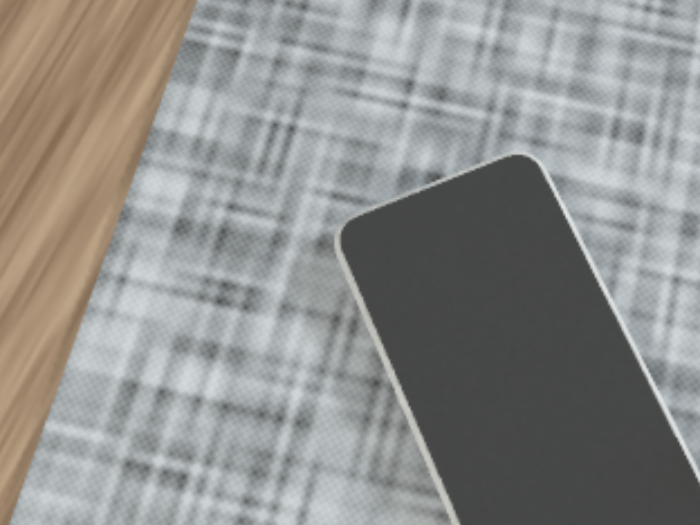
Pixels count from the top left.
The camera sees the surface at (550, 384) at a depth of 0.27 m.
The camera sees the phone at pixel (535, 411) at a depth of 0.27 m.
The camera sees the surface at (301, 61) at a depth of 0.32 m.
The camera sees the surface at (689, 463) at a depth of 0.26 m.
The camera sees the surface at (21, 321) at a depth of 0.31 m.
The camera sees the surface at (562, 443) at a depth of 0.27 m.
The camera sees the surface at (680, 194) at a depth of 0.30 m.
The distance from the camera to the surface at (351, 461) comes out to 0.28 m.
